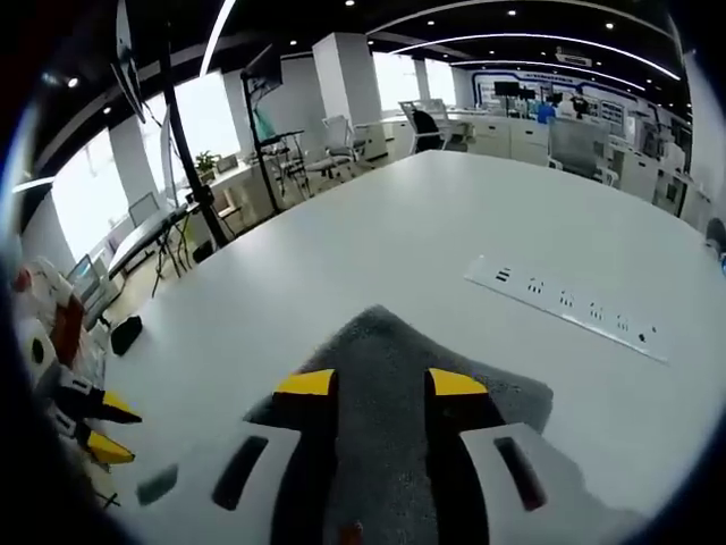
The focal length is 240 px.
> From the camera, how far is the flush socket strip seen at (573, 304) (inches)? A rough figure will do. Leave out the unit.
8
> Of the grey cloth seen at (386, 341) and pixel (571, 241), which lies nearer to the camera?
grey cloth seen at (386, 341)
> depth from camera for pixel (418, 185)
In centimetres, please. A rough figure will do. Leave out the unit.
53
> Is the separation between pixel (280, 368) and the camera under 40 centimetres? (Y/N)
Y
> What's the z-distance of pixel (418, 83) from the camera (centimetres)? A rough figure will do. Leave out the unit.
481
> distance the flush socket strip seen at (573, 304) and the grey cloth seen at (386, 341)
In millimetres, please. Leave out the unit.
208
